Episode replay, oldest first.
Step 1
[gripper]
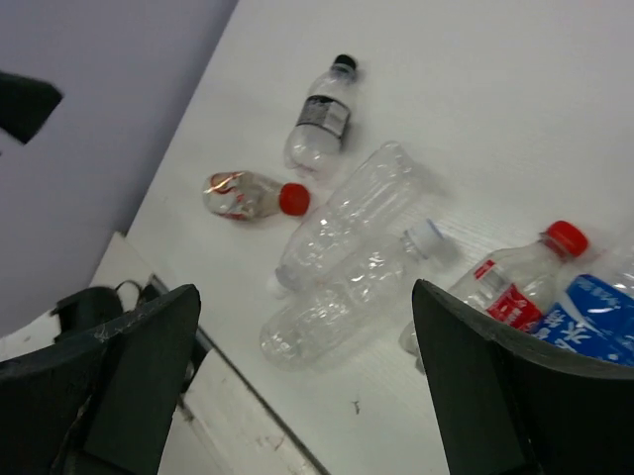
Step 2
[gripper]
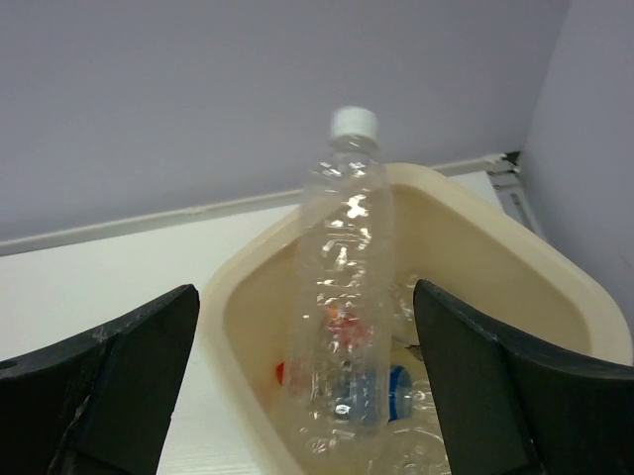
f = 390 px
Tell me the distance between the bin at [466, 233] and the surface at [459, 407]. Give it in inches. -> About 7.4 inches.
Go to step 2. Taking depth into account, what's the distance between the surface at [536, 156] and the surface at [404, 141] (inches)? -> Somewhere around 7.6 inches.
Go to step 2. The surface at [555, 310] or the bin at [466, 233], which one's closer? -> The surface at [555, 310], I think.
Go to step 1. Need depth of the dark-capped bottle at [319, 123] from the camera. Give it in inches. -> Approximately 17.1 inches.
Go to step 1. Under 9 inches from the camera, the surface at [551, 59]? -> No
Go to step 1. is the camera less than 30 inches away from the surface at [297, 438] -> Yes
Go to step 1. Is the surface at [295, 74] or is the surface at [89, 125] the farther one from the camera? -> The farther one is the surface at [89, 125].
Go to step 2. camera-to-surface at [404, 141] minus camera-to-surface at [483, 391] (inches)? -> Depth difference is 20.0 inches.
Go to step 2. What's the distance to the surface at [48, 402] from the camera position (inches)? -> Close to 2.6 inches.
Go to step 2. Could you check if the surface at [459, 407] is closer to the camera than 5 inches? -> Yes
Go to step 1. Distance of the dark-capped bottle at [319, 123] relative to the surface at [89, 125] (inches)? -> Close to 17.8 inches.
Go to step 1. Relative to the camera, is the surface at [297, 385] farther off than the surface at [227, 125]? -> No
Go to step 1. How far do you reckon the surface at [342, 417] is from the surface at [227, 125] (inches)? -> I'd say 18.7 inches.
